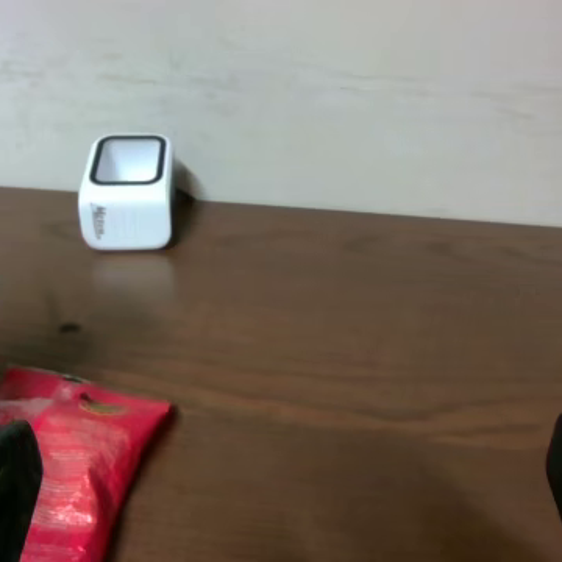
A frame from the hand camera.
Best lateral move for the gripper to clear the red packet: right.
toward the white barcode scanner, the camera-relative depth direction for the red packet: farther
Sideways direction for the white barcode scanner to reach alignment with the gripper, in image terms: right.
